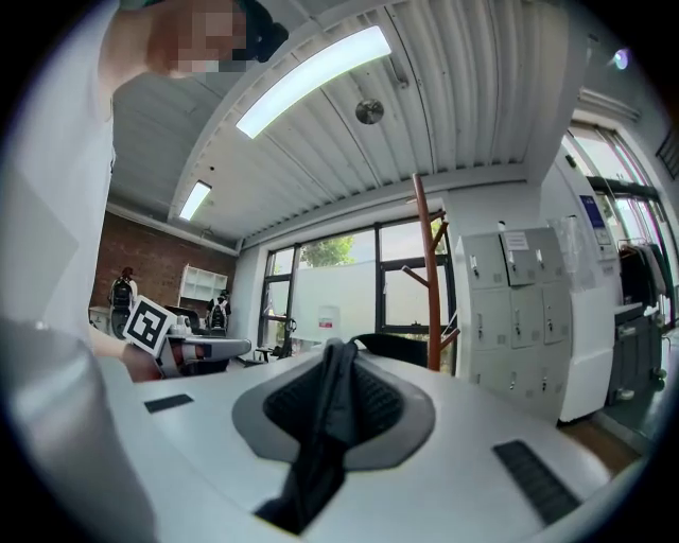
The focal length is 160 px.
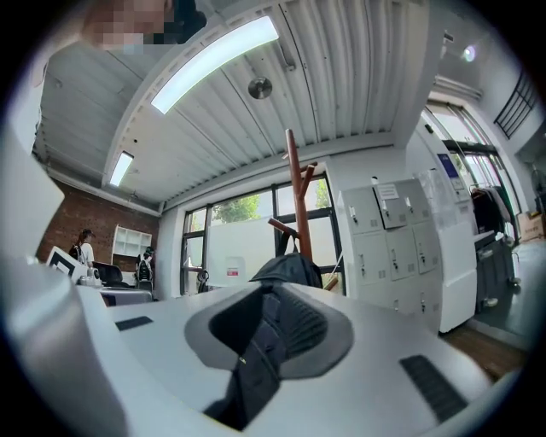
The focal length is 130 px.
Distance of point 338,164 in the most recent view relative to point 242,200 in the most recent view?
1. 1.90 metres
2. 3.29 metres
1

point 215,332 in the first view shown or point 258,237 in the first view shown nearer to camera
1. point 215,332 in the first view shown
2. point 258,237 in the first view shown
1

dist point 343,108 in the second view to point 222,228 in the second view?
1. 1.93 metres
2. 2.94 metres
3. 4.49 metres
2

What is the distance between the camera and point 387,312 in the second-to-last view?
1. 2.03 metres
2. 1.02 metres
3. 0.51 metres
1

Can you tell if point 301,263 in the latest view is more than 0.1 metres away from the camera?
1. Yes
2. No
1

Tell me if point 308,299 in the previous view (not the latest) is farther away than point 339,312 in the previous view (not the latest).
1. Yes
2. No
1

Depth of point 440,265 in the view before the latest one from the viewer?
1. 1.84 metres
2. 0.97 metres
1

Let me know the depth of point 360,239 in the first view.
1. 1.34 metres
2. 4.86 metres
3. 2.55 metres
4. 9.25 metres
3

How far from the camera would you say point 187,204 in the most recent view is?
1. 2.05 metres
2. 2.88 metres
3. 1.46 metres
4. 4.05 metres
2

